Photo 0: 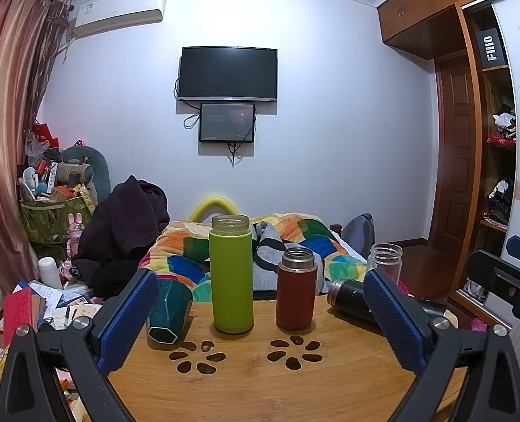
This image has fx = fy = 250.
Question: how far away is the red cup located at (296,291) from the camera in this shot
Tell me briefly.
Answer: Close to 349 millimetres.

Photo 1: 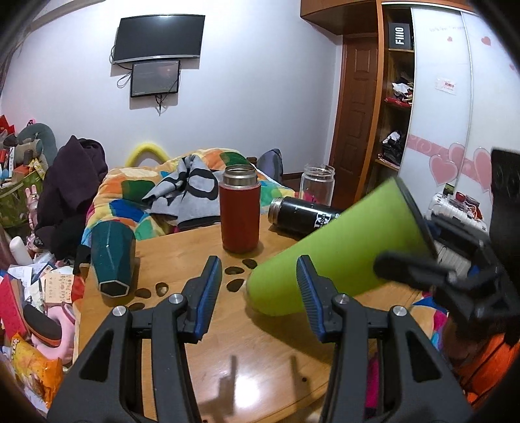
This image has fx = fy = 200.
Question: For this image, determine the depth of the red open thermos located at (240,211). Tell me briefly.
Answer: Roughly 278 millimetres.

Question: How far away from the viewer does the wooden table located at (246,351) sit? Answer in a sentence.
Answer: It's roughly 164 millimetres from the lens.

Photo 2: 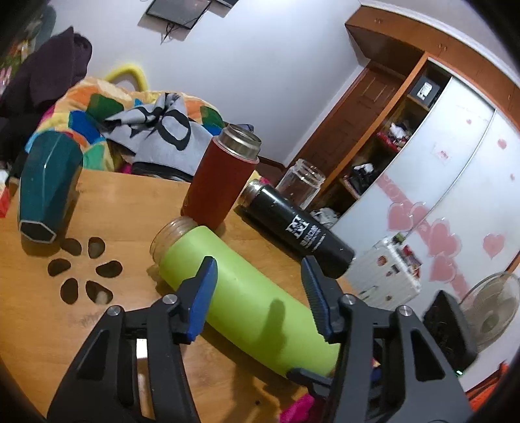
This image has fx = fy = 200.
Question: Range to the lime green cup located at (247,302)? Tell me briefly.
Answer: Looks like 132 millimetres.

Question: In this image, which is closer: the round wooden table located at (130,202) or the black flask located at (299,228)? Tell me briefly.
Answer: The round wooden table, I think.

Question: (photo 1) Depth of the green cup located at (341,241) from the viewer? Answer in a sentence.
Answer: The green cup located at (341,241) sits about 116 millimetres away.

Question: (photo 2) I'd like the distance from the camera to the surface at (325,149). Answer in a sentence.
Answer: That's 2323 millimetres.

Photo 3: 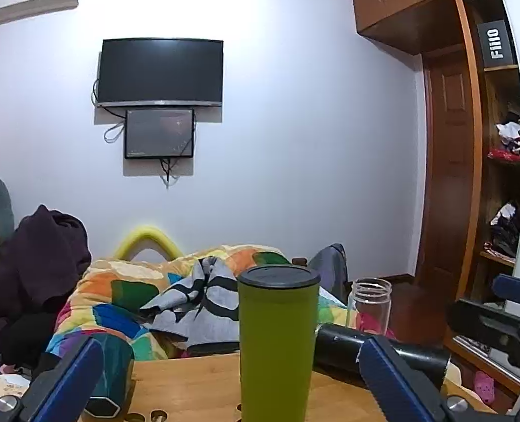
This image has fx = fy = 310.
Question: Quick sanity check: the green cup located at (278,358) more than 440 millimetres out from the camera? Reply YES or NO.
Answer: NO

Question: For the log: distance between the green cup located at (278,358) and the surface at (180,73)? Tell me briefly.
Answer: 1813 millimetres or so.

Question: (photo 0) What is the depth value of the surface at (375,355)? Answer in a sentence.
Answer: That's 280 millimetres.

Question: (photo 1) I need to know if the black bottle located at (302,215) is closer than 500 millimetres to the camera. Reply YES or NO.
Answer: YES

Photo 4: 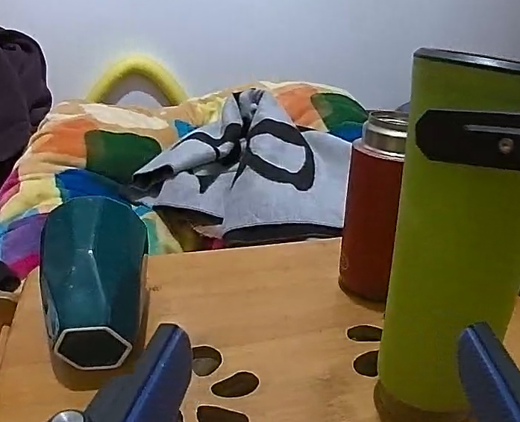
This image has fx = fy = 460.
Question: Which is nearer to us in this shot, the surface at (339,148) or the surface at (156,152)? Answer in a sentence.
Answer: It's the surface at (339,148).

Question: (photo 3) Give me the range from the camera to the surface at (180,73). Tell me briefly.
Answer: Close to 1690 millimetres.

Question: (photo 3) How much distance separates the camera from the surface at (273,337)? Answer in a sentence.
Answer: Its depth is about 216 millimetres.

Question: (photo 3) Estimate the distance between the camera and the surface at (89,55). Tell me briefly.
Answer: 1531 millimetres.

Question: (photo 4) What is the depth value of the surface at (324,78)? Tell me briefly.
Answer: Estimated at 1911 millimetres.

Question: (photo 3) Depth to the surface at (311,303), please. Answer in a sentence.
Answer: The surface at (311,303) sits about 223 millimetres away.

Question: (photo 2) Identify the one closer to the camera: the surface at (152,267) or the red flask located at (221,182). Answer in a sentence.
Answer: That's the surface at (152,267).

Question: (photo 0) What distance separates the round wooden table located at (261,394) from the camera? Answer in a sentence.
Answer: That's 230 millimetres.

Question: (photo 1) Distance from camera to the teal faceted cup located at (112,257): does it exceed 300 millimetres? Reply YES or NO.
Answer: NO

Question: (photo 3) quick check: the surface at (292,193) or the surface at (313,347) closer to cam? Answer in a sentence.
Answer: The surface at (313,347) is closest.

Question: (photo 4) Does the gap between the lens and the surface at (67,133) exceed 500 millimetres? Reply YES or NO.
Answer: YES

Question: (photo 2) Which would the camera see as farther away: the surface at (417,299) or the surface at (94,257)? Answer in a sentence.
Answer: It's the surface at (417,299).

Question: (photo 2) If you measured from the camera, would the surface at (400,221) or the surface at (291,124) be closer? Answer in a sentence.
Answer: The surface at (400,221) is closest.

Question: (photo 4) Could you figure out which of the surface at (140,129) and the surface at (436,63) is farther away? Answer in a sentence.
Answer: The surface at (140,129) is the farther one.

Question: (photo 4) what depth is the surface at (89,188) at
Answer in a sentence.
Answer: It's about 709 millimetres away.

